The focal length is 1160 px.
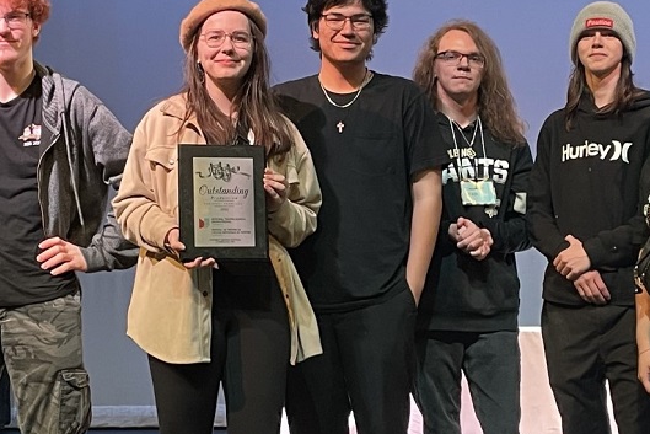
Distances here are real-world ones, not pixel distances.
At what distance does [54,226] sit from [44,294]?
16 centimetres

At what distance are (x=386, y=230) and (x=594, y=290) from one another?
59 cm

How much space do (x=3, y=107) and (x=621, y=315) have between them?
5.25 feet

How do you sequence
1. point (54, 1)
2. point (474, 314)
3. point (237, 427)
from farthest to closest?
point (54, 1) → point (474, 314) → point (237, 427)

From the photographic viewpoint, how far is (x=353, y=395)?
8.81 ft

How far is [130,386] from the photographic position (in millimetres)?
6472

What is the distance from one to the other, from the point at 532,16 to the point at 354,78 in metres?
3.30

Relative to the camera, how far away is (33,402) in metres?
2.65

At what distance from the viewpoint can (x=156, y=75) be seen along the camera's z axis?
635 centimetres

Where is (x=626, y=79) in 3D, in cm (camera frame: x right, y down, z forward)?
(78, -36, 301)

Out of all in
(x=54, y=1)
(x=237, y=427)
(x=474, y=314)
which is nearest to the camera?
(x=237, y=427)

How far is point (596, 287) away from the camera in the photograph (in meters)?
2.90

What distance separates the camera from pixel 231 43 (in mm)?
2485

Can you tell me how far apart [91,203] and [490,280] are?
1028 mm

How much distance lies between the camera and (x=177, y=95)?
101 inches

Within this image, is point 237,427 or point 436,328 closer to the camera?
point 237,427

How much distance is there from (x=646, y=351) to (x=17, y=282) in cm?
150

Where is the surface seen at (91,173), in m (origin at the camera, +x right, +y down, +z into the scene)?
(-0.56, -0.10, 2.79)

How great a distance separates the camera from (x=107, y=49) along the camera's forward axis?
20.9 feet

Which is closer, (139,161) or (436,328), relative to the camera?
(139,161)

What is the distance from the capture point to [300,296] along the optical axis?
99.3 inches

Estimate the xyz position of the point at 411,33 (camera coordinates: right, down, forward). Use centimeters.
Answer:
(44, -94, 599)

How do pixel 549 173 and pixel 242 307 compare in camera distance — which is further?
pixel 549 173
